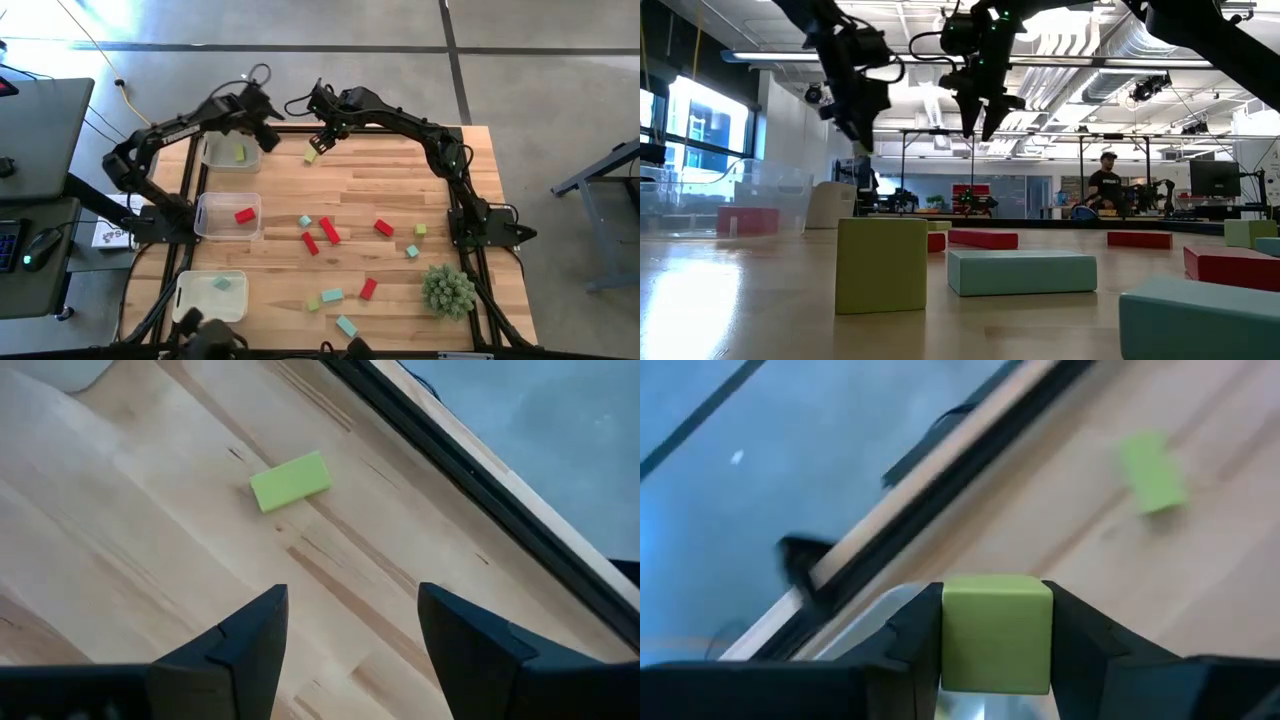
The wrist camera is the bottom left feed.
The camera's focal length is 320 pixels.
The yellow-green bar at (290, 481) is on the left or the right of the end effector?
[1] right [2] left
[2]

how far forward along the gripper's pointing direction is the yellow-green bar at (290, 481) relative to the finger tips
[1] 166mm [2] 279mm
[1]

